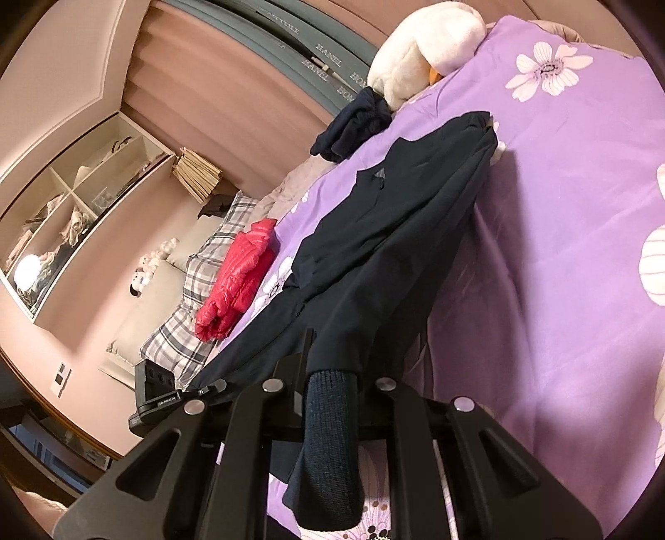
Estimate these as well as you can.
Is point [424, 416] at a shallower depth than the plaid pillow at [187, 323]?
Yep.
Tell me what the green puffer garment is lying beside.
The puffer garment is red, not green, and it is lying beside the plaid pillows at the edge of the purple bedding.
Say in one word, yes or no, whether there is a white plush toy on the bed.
Yes
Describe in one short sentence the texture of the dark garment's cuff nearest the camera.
The cuff has a ribbed knit texture.
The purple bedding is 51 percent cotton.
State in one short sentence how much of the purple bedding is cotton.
The purple bedding is 51 percent cotton.
